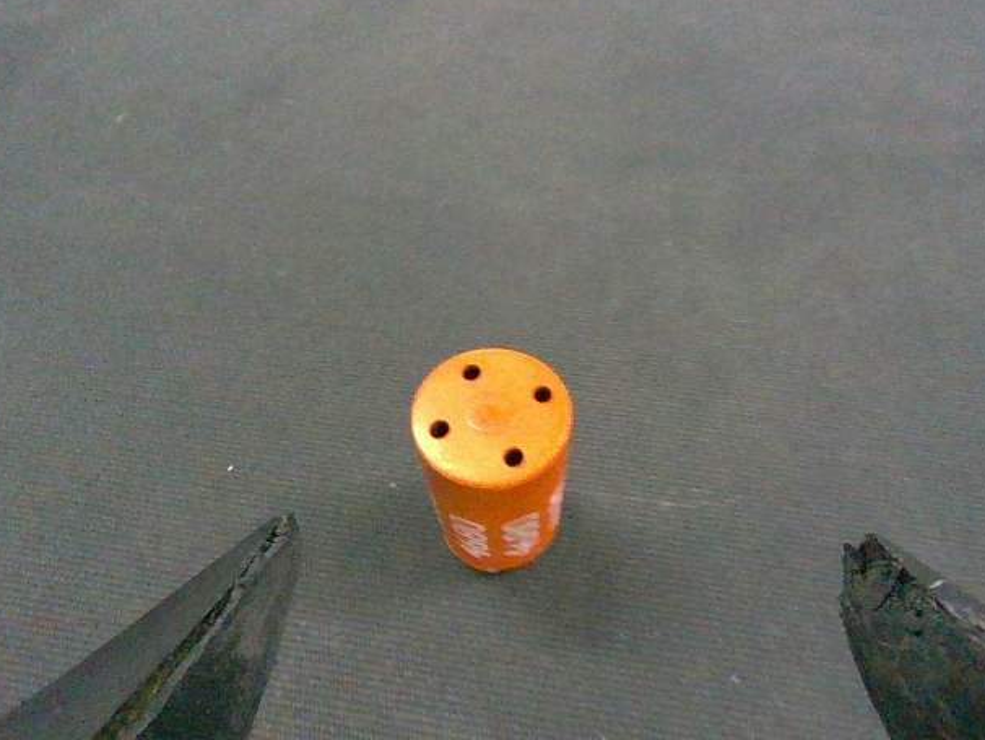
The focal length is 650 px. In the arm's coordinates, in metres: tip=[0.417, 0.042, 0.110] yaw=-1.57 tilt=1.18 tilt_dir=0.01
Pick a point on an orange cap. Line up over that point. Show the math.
Orange cap: pixel (493, 456)
Spot straight below the gripper: (543, 690)
Offset right in the image: about -0.015 m
Offset up in the image: about 0.042 m
Image right, in the arm's axes = (cos(yaw), sin(yaw)) = (cos(-1.57), sin(-1.57)) = (0.001, -1.000)
Image up, in the arm's axes = (-sin(yaw), cos(yaw)) = (1.000, 0.001)
Move = offset right * image right + offset up * image up = -0.015 * (0.001, -1.000) + 0.042 * (1.000, 0.001) = (0.042, 0.015) m
Target = tip + move = (0.417, 0.042) + (0.042, 0.015) = (0.459, 0.057) m
Length of the move = sqrt(0.042^2 + 0.015^2) = 0.045 m
Lined up before moving (within 0.02 m)? 0.045 >= 0.02, so no
